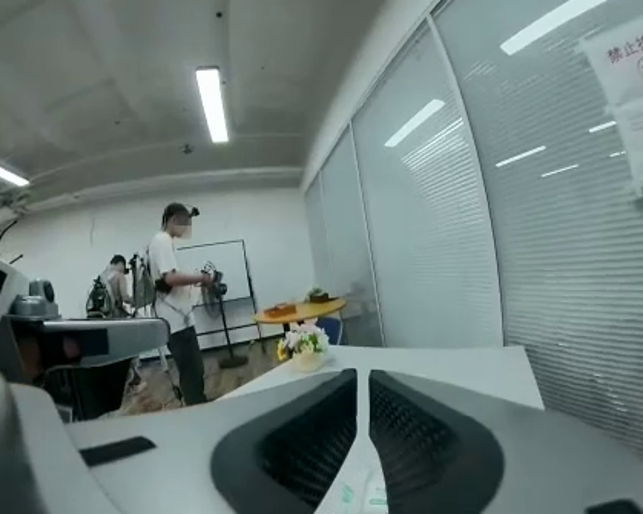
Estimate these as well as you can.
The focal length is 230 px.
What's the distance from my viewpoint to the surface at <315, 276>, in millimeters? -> That's 4563 millimeters.
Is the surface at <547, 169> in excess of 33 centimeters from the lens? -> yep
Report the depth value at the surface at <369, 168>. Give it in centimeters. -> That's 183.0 centimeters.
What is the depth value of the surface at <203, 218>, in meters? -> Approximately 4.306 meters.
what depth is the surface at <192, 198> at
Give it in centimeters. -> Roughly 428.6 centimeters from the viewpoint.
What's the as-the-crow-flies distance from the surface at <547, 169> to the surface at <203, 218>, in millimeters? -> ~4844 millimeters
